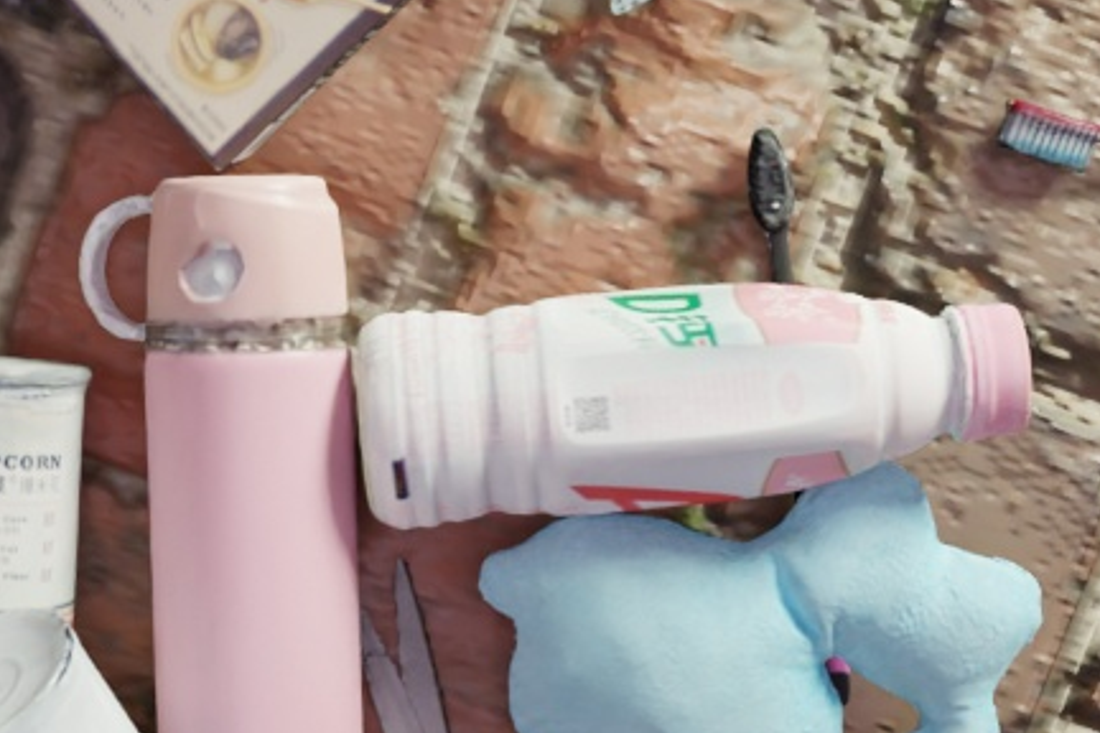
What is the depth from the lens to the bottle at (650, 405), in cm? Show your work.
Edges: (357, 423), (1032, 368)
True span parallel to the image plane ≈ 20.6 cm
Span in the image = √((1032 − 357)² + (423 − 368)²) = 677 px
Focal length ≈ 2340 px
Depth = focal length × true span / span in the image = 2340 × 20.6 / 677 = 71.2 cm
